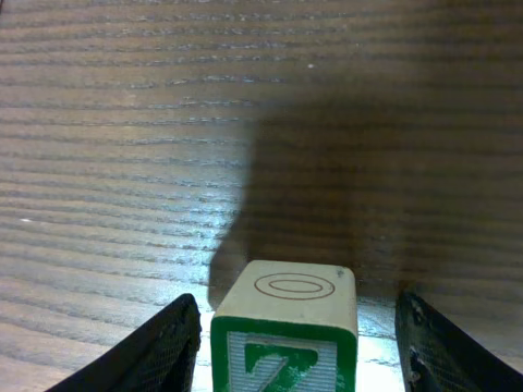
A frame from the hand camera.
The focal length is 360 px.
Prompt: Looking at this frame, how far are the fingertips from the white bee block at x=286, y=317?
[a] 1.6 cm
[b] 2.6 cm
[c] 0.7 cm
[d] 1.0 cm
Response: [b]

